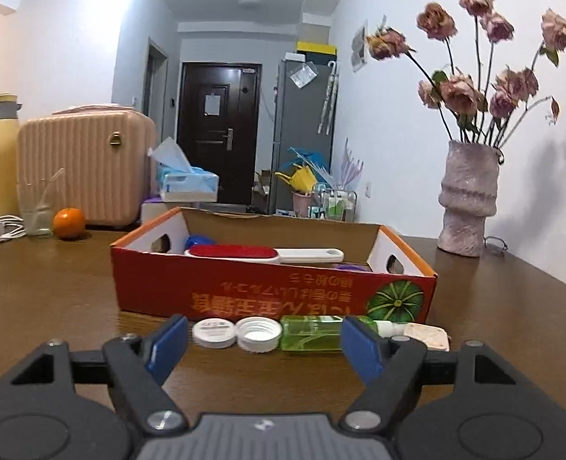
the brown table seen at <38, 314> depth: 11 inches.
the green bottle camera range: 11 inches.
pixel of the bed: Can't see any bed.
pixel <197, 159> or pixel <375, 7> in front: Pixel <375, 7>.
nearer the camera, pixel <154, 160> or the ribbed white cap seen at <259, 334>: The ribbed white cap seen at <259, 334>.
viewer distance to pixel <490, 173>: 23 inches.
